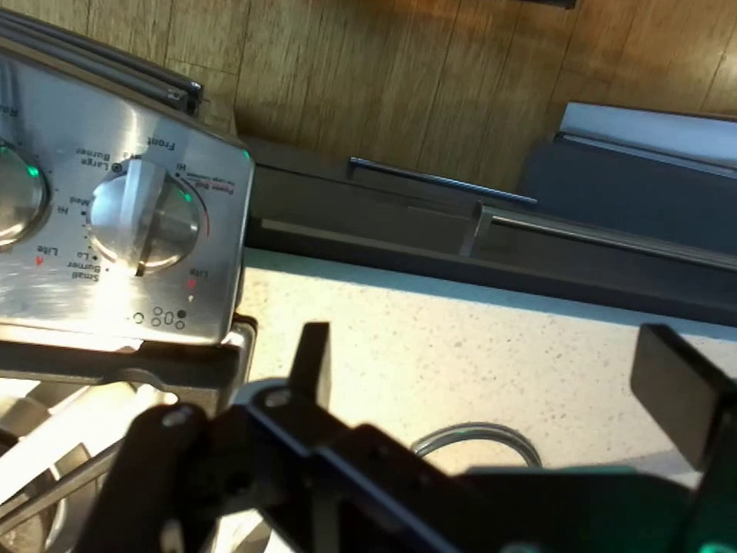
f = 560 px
### Which is closer to where the photo was taken from, pixel [548, 355] or pixel [311, 78]?
pixel [548, 355]

### How far from the camera would you say pixel [184, 38] is, in cm? No need to be exact.
about 106 centimeters

### Is it pixel [156, 478] or pixel [370, 54] that's closer to the camera?
pixel [156, 478]

